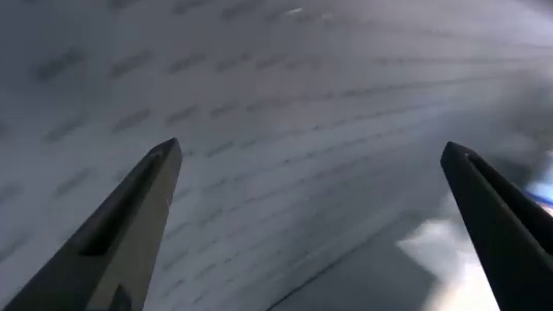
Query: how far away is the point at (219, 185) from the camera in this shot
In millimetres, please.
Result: ~265 mm.
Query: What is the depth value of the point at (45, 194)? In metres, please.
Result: ~0.178 m.
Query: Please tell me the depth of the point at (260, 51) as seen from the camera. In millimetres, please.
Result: ~235 mm.
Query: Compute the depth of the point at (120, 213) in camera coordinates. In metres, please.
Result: ~0.096 m.
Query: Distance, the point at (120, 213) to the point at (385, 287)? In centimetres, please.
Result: ~39.6 cm.
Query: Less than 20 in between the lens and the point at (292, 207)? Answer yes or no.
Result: Yes.
